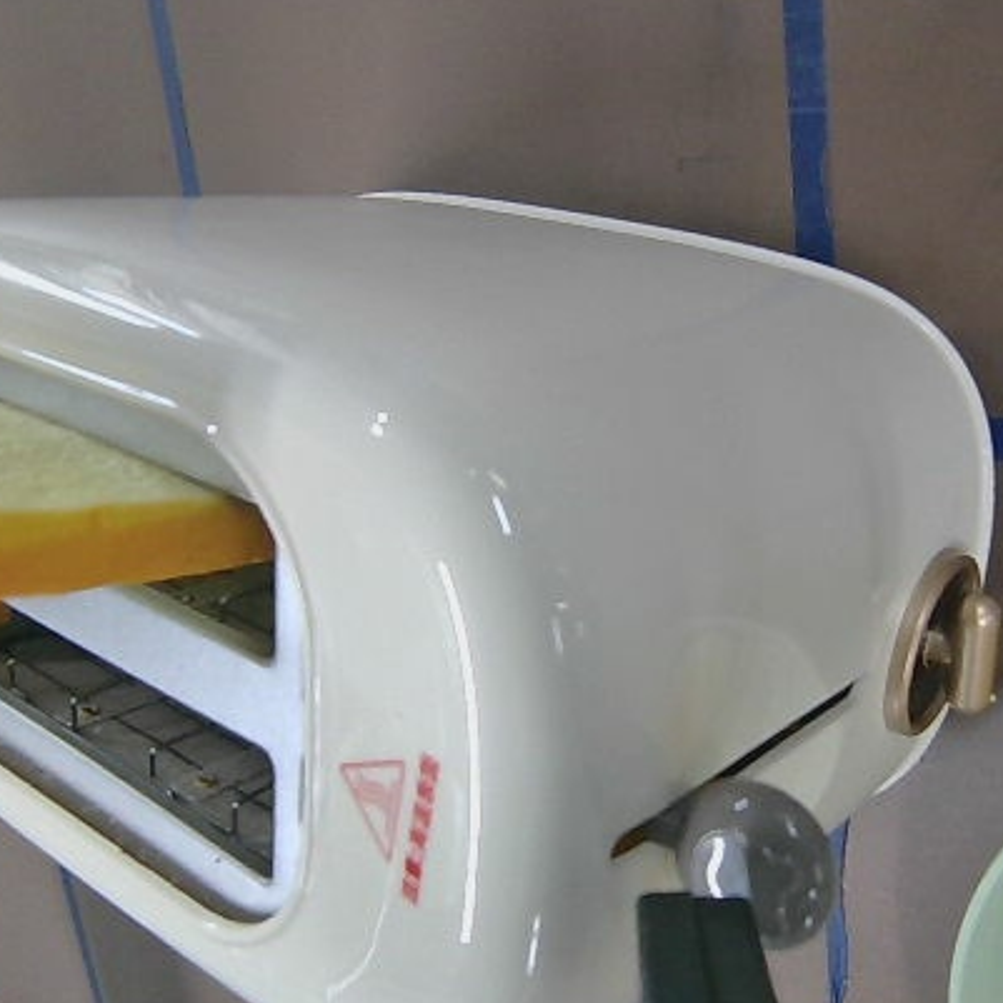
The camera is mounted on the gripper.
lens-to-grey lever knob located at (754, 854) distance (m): 0.15
